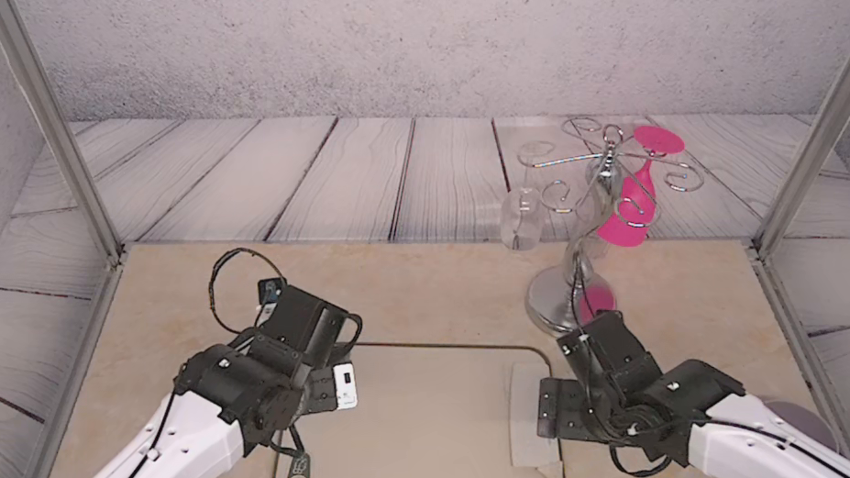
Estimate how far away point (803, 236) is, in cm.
117.6
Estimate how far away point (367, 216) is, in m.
1.228
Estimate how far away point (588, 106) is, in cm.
106.3
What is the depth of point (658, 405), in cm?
58.0
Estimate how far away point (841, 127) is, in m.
1.062
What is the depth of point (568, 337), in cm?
66.8
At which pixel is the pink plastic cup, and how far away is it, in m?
(638, 199), 1.026 m
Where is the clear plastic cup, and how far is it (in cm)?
(520, 216), 108.7 cm
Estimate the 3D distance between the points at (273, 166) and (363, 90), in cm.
20.8
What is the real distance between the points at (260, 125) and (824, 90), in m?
0.863
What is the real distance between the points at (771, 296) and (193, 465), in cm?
105.1
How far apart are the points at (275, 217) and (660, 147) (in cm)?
64.7
